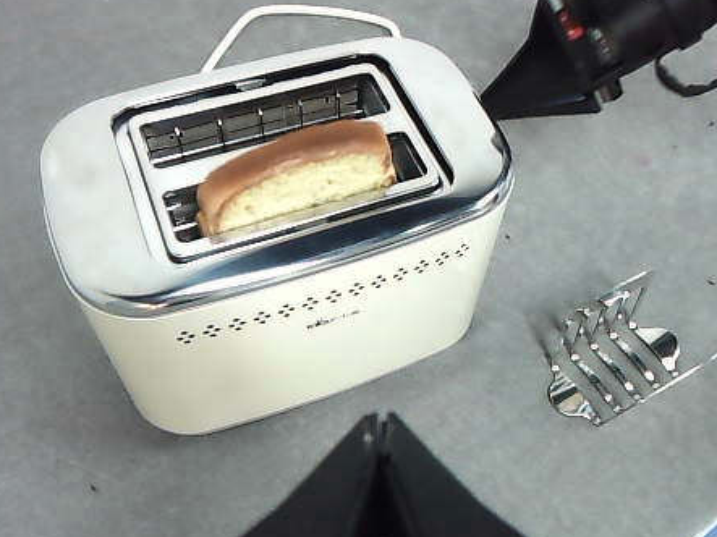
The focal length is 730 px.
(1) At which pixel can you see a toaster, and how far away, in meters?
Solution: (305, 321), 0.400m
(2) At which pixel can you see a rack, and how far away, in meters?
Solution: (610, 361), 0.539m
